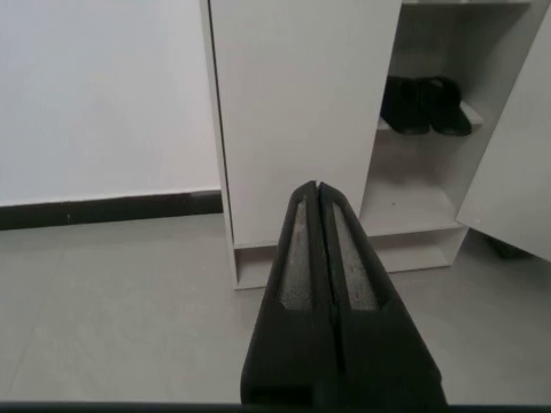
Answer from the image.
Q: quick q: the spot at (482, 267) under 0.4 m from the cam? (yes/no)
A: no
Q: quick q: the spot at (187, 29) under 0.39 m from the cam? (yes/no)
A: no
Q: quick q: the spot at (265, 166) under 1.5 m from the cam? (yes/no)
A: yes
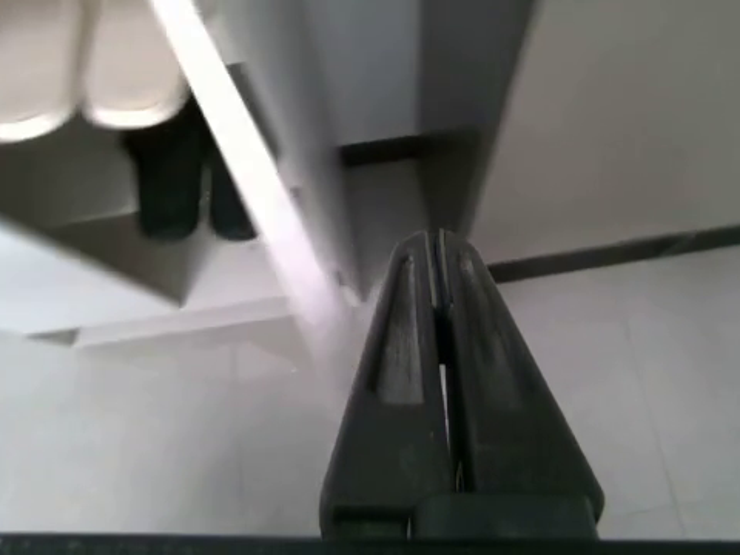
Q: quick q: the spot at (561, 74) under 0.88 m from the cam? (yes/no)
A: yes
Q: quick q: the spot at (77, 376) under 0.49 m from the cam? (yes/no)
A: no
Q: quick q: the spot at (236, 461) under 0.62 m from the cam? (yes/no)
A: no
